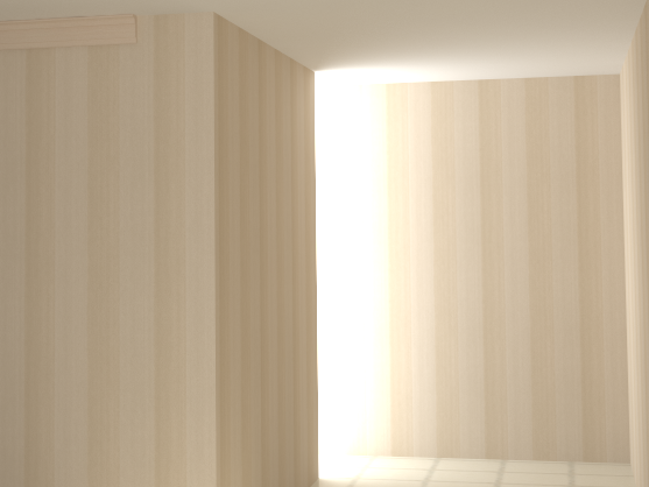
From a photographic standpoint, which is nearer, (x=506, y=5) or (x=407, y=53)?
(x=506, y=5)

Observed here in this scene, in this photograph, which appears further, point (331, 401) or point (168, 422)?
point (331, 401)

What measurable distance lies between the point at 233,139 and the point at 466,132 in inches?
95.7

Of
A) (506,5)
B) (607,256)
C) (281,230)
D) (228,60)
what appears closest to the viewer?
(506,5)

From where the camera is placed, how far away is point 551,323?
6.72m

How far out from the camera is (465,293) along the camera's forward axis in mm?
6847

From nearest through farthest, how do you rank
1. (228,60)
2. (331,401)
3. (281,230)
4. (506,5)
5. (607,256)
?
(506,5), (228,60), (281,230), (607,256), (331,401)

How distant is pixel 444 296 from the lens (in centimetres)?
688

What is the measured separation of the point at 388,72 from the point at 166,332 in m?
2.58

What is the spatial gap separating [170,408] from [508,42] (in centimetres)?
255

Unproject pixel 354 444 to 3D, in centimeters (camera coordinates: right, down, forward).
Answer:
(21, 134, 704)

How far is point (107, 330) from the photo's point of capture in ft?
15.4

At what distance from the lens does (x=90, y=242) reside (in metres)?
4.72

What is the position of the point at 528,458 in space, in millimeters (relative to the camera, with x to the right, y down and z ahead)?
(1327, 1392, 6780)

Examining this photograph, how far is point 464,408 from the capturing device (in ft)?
22.5

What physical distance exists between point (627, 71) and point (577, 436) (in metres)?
2.40

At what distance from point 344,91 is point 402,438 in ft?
7.75

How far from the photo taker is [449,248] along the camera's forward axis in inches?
270

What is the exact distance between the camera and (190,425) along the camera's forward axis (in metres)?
4.62

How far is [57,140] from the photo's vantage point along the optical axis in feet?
15.6

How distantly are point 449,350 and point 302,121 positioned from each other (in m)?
1.89

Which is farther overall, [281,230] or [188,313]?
[281,230]

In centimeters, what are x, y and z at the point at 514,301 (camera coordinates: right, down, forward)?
(125, 38, 677)
